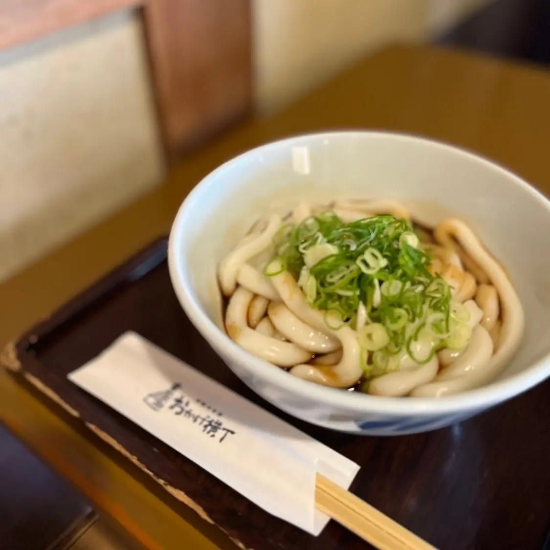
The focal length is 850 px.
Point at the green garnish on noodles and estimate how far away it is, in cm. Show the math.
Position in the image: (372, 285)
Edge pixels: (286, 224), (459, 346)
Apparent size = √((459 - 286)² + (346 - 224)²) = 212 px
Real size ≈ 8.8 cm
Depth = focal length · real size / apparent size = 850 · 8.8 / 212 = 35.3 cm
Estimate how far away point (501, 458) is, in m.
0.349
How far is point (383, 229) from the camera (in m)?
0.369
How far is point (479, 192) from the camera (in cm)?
39.3
